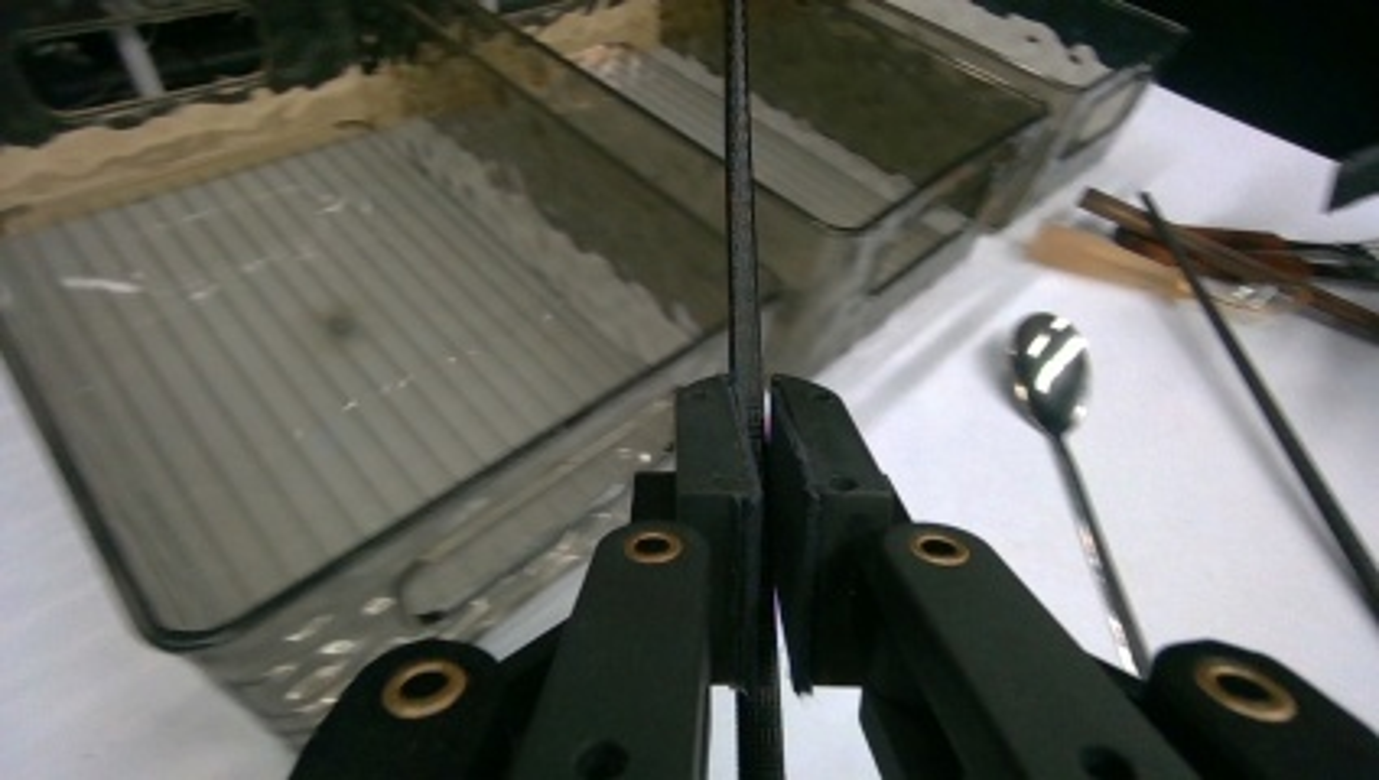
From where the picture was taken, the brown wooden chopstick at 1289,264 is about 14.4 inches away.
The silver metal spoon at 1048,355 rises 0.8 inches from the table.
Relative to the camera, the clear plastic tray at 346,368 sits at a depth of 9.6 inches.
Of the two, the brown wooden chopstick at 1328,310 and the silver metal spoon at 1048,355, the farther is the brown wooden chopstick.
